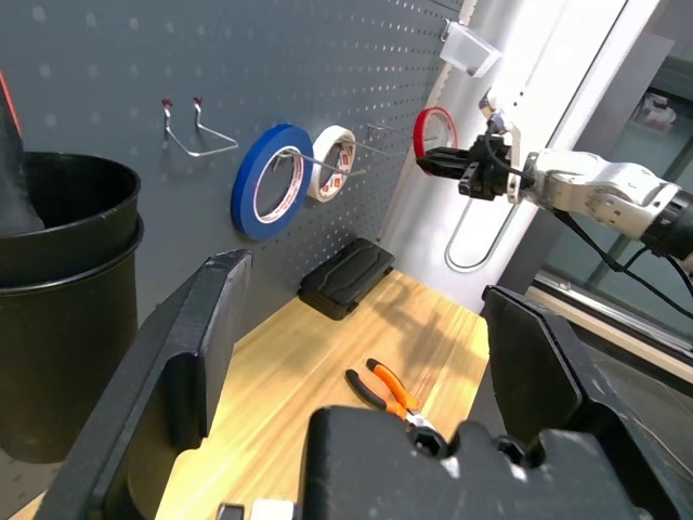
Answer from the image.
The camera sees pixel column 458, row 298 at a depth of 44 in.
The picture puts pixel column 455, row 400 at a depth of 22 in.
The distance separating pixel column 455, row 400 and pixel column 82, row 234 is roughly 21 in.
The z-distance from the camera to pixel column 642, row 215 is 15 in.
